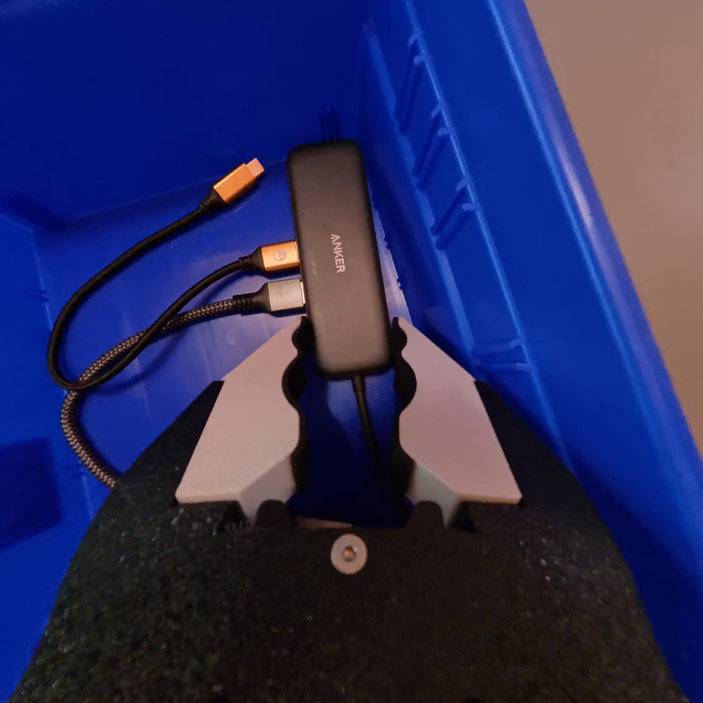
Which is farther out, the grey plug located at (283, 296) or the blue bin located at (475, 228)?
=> the grey plug
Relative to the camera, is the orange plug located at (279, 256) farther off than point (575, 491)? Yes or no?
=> yes
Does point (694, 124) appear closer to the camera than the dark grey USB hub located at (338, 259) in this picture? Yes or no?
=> no
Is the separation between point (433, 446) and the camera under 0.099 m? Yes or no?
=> yes
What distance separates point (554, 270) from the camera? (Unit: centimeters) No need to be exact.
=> 6 cm
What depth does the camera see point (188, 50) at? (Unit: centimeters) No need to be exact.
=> 10 cm
